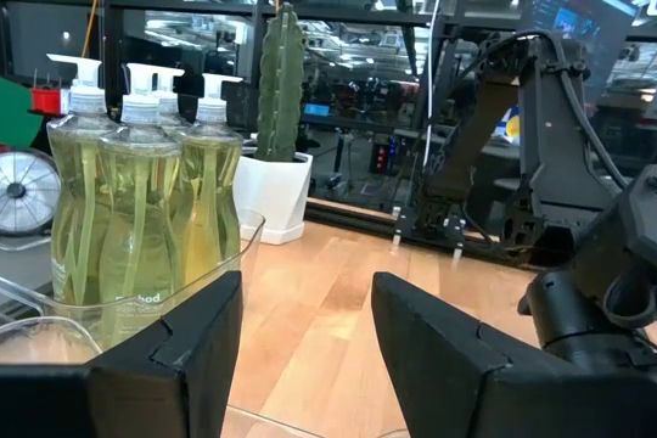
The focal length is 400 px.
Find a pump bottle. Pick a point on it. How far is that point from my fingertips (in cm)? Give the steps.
Where the fingertips would meet: at (310, 291), depth ≈ 11.0 cm
Pump bottle: at (82, 214), depth ≈ 33.3 cm
Forward = object depth - fingertip depth = 33.3 - 11.0 = 22.3 cm
Right of the fingertips ≈ -17.3 cm
Down from the fingertips ≈ -2.6 cm
Straight-line distance = √(forward² + right² + down²) = √(22.3² + (-17.3)² + (-2.6)²) = 28.3 cm
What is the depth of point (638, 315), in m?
0.213
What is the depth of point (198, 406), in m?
0.069
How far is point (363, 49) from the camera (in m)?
3.633
